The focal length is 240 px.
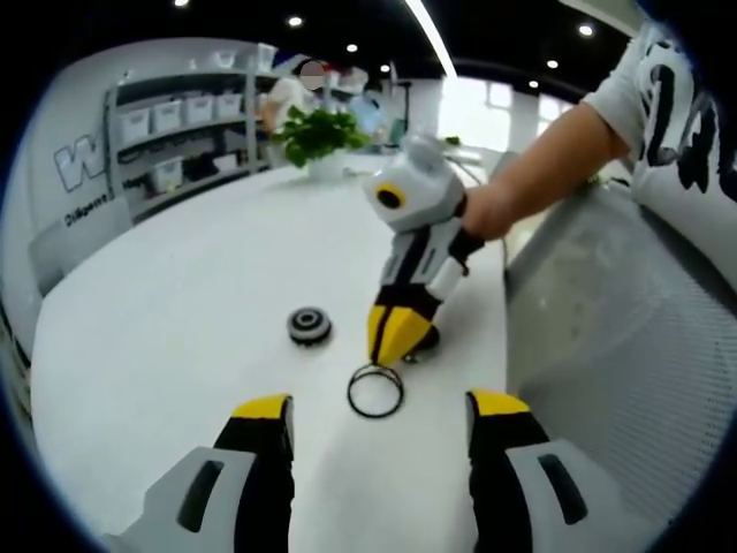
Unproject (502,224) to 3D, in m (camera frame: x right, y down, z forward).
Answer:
(0.129, -0.061, 0.221)

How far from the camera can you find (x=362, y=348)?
22.3 centimetres

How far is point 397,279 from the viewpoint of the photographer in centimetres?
21.6

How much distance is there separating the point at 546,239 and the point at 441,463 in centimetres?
31.3

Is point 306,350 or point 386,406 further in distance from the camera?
point 306,350

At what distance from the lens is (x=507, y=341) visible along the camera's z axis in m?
0.231

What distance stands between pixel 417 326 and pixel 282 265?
0.241 meters

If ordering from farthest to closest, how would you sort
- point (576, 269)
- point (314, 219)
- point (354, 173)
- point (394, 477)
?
point (354, 173) > point (314, 219) > point (576, 269) > point (394, 477)

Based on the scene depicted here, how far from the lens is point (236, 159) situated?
214.4 cm

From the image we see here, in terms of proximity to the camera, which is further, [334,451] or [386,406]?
[386,406]

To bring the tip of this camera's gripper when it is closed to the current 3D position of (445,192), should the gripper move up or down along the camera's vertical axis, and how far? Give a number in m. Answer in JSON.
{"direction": "up", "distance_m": 0.131}

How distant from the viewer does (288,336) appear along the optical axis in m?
0.230

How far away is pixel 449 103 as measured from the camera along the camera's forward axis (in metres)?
3.882

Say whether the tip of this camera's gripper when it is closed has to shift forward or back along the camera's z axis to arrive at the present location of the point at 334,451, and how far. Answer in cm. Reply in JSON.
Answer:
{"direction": "forward", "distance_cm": 2.6}

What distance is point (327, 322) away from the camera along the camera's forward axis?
22.8 centimetres

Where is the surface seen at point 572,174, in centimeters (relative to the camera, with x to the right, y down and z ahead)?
(23.2, -12.9, 19.7)

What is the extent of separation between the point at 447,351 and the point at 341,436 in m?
0.124

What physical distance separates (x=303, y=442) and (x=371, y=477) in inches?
2.13

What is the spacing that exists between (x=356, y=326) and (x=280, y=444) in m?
0.178

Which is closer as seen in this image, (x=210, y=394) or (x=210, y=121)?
(x=210, y=394)

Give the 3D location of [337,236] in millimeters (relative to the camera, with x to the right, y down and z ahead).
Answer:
(-67, -83, 426)

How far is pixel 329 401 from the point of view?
0.575 ft

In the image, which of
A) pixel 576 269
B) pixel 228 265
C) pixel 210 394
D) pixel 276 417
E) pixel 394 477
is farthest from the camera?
pixel 228 265

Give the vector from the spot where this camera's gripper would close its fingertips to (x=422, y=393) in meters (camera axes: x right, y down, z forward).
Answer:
(0.034, 0.031, 0.069)

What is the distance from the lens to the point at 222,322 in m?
0.240

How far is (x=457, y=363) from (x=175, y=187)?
8.103 feet

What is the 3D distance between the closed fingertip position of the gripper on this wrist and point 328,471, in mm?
77
